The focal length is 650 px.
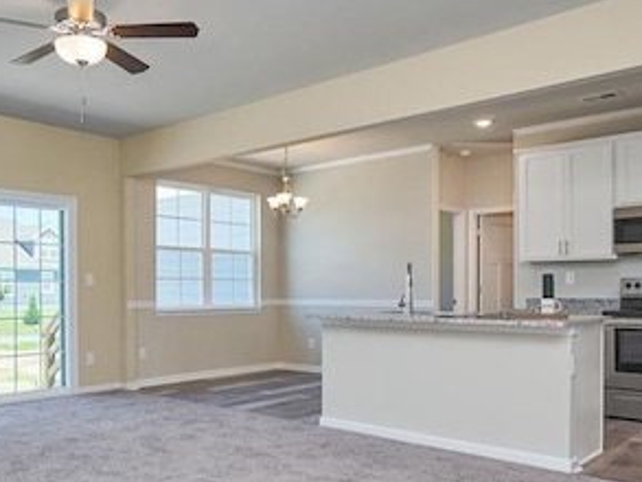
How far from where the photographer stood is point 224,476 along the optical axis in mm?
3611

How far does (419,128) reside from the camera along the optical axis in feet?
22.4

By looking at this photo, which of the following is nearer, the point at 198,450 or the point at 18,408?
the point at 198,450

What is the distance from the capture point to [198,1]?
12.3 ft

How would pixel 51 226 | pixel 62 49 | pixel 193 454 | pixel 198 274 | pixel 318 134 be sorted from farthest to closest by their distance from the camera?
pixel 198 274 → pixel 51 226 → pixel 318 134 → pixel 193 454 → pixel 62 49

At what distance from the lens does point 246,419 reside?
17.2 feet

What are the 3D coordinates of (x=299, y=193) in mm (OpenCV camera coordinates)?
(-342, -614, 8959)

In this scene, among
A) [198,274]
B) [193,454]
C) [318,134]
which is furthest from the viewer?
[198,274]

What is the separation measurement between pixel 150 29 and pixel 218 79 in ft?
5.92

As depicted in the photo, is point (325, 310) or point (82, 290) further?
point (325, 310)

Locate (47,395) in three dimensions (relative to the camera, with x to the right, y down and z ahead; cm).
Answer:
(-270, 152, 605)

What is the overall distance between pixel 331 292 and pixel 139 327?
105 inches

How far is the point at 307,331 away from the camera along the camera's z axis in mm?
8728

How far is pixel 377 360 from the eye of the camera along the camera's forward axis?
4907mm

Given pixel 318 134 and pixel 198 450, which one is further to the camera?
pixel 318 134

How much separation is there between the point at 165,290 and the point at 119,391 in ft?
4.62

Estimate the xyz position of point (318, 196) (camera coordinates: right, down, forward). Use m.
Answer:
(-0.08, -0.57, 8.75)

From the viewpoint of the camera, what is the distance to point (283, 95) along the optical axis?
218 inches

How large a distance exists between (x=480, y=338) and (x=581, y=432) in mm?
808

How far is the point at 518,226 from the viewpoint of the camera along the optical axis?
6651 millimetres

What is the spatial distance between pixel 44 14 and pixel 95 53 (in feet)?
2.33

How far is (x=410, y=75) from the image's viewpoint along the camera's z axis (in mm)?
4787

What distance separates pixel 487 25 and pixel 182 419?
3588mm
